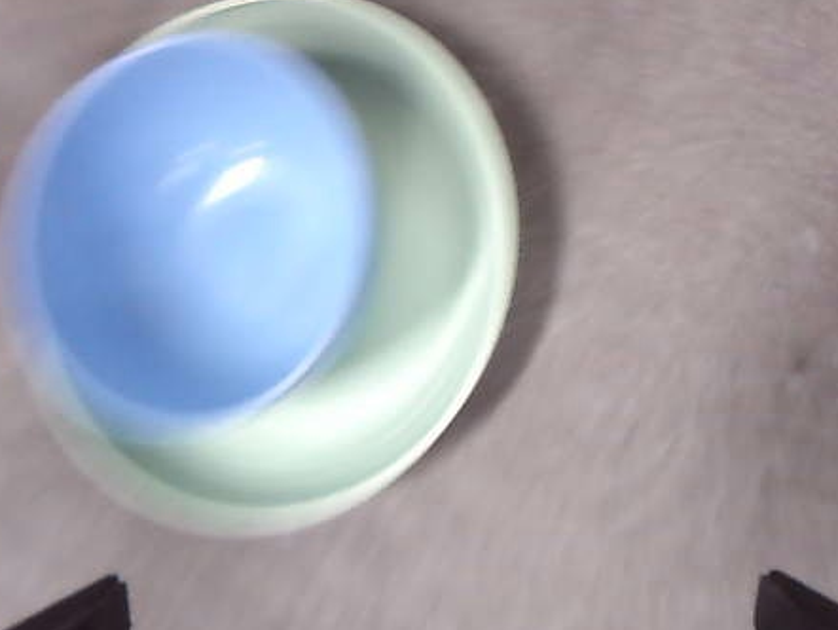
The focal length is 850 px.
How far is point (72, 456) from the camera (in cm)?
36.3
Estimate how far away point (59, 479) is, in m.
0.364
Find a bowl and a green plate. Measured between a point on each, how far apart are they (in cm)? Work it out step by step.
Bowl: pixel (188, 226), depth ≈ 33.6 cm
Green plate: pixel (281, 469), depth ≈ 32.1 cm
Difference in the image plane ≈ 10.2 cm
Depth difference = 33.6 - 32.1 = 1.5 cm
Total distance = sqrt(difference in the image plane^2 + depth difference^2) = sqrt(10.2^2 + 1.5^2) = 10.3 cm
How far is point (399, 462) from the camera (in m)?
0.294
